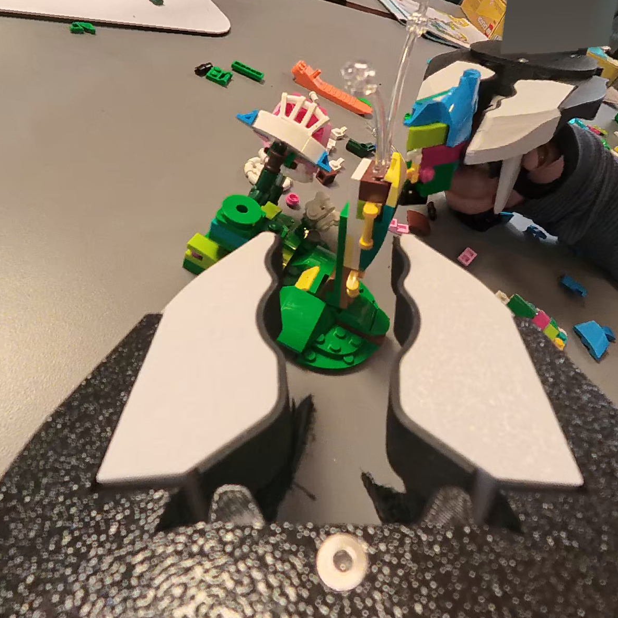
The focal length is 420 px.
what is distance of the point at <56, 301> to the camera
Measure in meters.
0.16 m
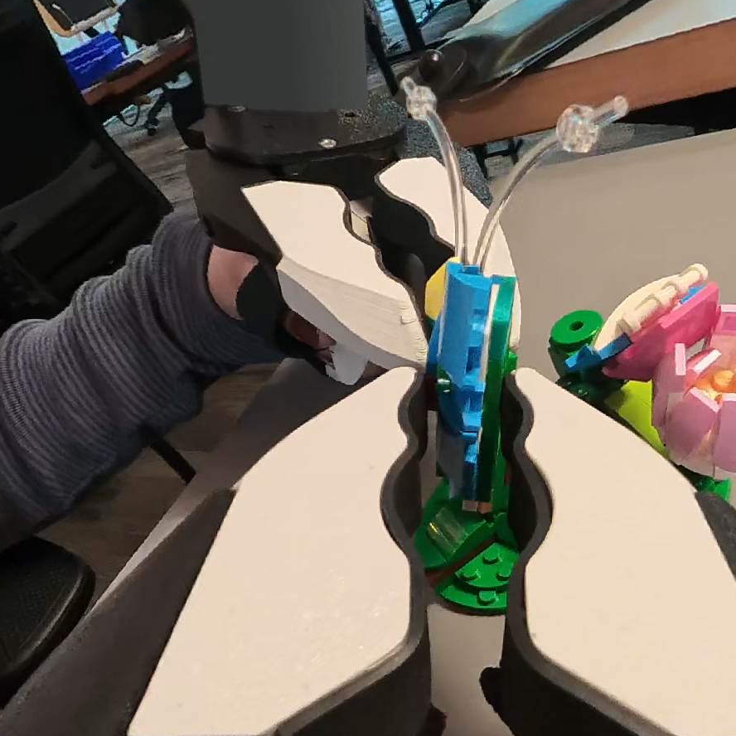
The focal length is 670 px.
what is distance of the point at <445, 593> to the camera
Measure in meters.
0.19 m
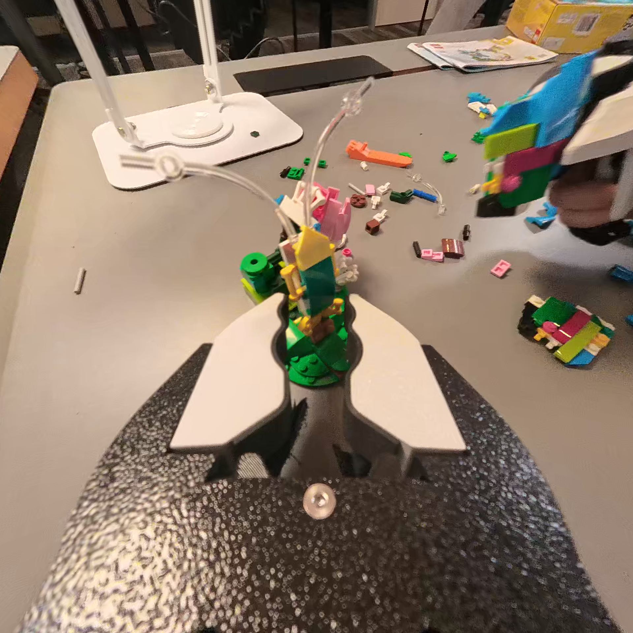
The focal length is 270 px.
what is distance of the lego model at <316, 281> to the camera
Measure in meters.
0.12 m
